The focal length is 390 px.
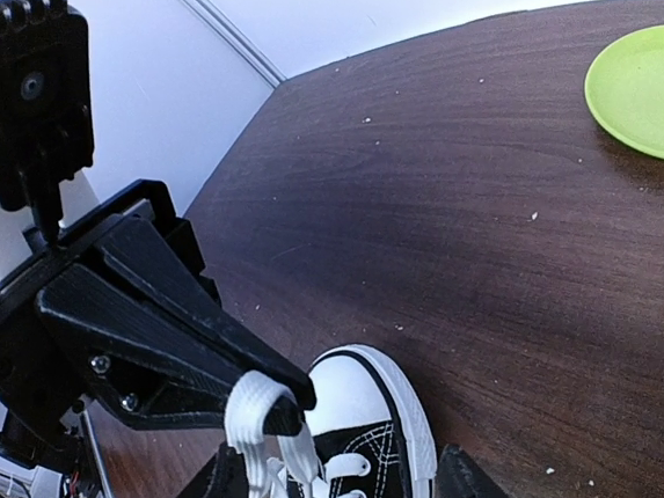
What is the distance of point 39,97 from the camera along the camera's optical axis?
0.073 meters

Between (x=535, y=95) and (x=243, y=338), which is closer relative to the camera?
(x=243, y=338)

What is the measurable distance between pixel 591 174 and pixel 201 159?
0.670 metres

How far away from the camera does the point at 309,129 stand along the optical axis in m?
0.513

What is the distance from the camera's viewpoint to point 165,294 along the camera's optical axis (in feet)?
0.330

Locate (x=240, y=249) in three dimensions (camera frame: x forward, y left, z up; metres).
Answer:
(0.446, 0.105, -0.001)

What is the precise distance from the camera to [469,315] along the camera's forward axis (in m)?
0.220

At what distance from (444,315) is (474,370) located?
4.2 cm

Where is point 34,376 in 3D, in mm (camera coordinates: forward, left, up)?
(96, 95, -40)

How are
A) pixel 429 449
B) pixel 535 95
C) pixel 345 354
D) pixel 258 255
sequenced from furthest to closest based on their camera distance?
pixel 258 255, pixel 535 95, pixel 345 354, pixel 429 449

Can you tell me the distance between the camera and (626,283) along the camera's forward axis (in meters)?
0.165

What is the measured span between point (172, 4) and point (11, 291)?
0.758m

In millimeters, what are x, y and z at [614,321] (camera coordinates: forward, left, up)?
(160, -142, -36)

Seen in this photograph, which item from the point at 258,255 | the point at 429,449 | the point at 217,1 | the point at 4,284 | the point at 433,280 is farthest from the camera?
the point at 217,1

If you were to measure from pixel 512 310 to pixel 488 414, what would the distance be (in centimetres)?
6.0

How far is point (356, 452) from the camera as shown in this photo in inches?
6.62

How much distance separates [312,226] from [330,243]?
0.136 ft

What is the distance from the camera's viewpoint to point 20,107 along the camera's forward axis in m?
0.069

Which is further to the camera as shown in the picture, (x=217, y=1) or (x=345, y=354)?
(x=217, y=1)

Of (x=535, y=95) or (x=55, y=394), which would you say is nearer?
(x=55, y=394)

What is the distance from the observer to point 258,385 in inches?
3.51

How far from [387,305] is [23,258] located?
0.218 meters

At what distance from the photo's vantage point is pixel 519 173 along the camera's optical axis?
25.2cm
